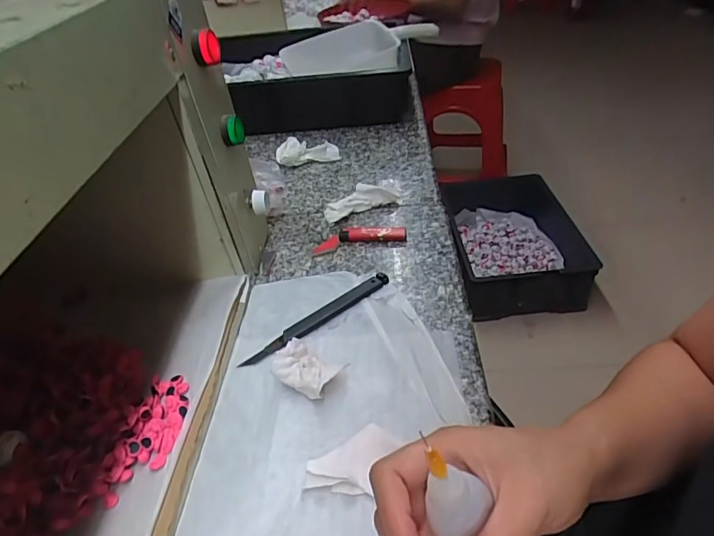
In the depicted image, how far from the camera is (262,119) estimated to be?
96.9 centimetres

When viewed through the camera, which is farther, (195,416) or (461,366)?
(461,366)

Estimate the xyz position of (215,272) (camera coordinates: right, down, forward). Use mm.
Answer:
(-146, 5, 493)

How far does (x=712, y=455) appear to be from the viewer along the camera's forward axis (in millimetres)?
260

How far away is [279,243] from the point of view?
574 millimetres

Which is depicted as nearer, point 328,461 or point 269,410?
point 328,461

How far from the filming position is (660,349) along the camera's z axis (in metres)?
0.372

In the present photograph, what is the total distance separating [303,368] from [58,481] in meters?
0.183

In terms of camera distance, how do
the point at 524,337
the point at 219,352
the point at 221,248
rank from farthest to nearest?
1. the point at 524,337
2. the point at 221,248
3. the point at 219,352

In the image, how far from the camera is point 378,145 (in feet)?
2.696

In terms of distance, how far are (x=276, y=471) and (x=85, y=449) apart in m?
0.137

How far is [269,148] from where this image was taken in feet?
2.743

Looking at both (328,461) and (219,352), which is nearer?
(328,461)

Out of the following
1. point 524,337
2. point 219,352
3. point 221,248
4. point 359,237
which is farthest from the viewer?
point 524,337

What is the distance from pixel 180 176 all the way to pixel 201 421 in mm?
217

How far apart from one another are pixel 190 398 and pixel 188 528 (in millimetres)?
94

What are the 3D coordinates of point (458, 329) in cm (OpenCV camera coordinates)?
(9.4, 5.6, 43.7)

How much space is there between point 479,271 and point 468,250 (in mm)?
158

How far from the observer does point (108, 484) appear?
1.085 feet

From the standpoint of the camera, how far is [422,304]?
0.468 meters

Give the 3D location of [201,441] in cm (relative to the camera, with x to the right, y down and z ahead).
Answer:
(-11.6, 13.0, 35.6)

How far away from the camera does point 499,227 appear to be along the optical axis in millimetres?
2158

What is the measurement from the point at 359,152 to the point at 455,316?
0.428m
